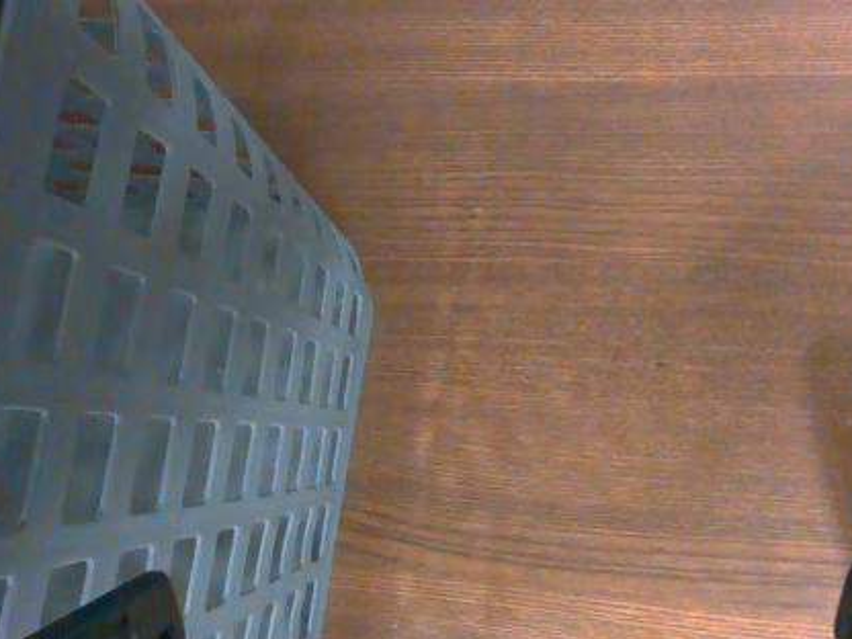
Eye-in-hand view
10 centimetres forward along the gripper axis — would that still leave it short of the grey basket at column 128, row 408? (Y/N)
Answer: N
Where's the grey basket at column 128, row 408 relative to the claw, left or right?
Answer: left
